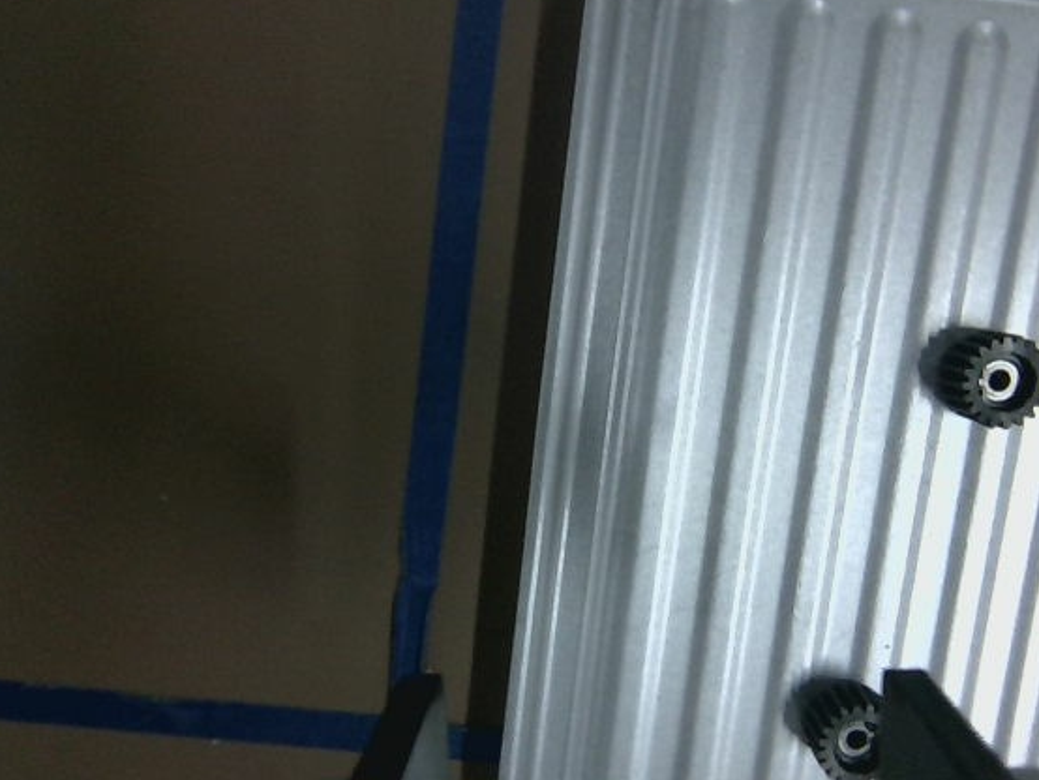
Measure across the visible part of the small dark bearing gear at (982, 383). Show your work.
Actual size ≈ 2.0 cm
Endpoints: (971, 418), (999, 333)
Size in the image = √((999 - 971)² + (418 - 333)²) = 89 px
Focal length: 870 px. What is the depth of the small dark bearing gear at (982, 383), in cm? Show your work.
Depth = focal length × actual size / size in the image = 870 × 2.0 / 89 = 19.6 cm
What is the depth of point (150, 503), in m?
0.20
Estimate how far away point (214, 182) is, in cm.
19.1
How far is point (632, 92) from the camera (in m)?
0.19
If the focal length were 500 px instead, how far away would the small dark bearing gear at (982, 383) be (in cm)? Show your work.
Depth = focal length × actual size / size in the image = 500 × 2.0 / 89 = 11.2 cm
